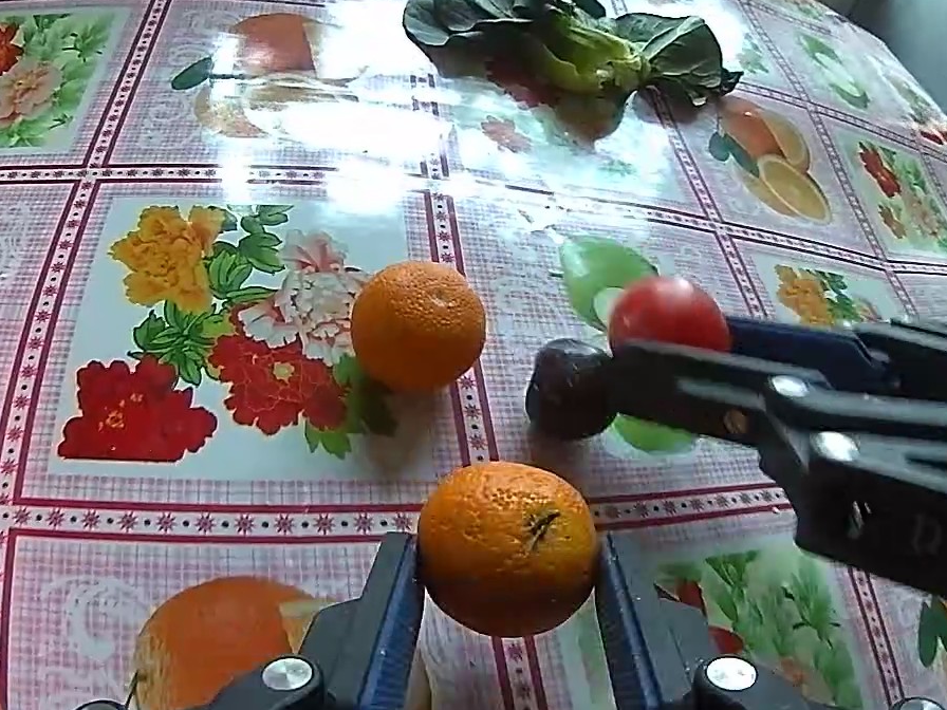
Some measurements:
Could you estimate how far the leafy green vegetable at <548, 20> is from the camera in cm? 27.4 centimetres
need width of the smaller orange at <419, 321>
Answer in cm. 3.4 centimetres
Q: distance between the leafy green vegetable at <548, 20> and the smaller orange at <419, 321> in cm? 20.0 centimetres
